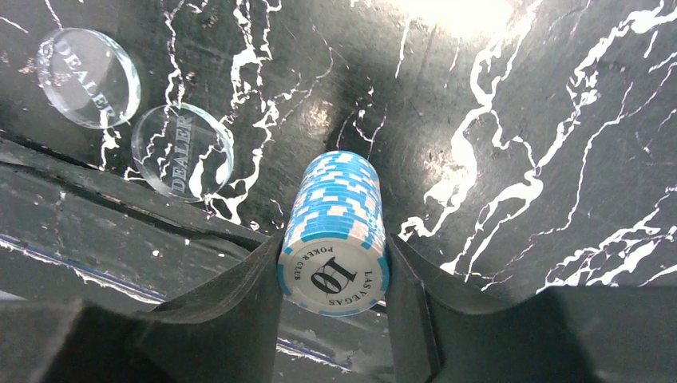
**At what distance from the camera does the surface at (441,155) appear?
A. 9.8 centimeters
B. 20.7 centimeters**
B

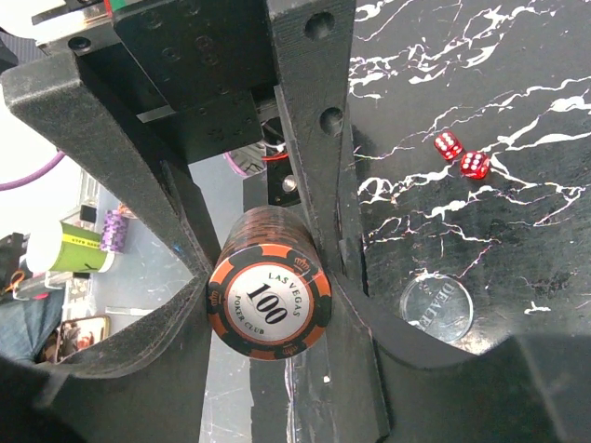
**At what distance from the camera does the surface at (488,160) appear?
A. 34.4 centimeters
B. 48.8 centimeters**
A

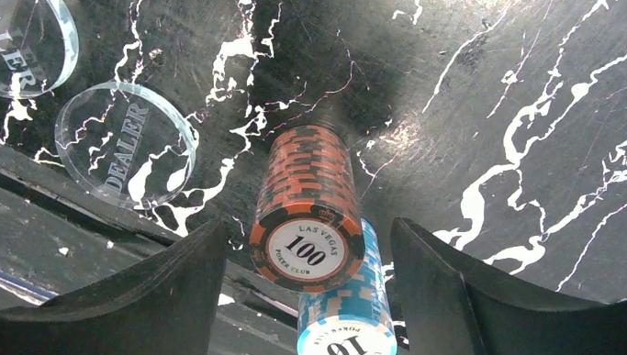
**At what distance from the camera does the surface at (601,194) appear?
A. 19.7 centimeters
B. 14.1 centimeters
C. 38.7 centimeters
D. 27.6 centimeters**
A

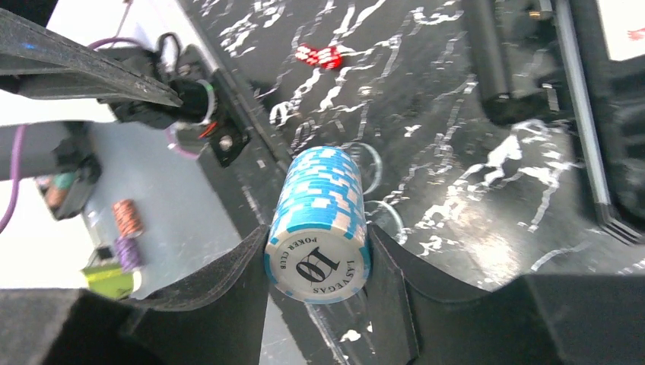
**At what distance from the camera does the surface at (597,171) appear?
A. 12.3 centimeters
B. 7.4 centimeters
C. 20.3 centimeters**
C

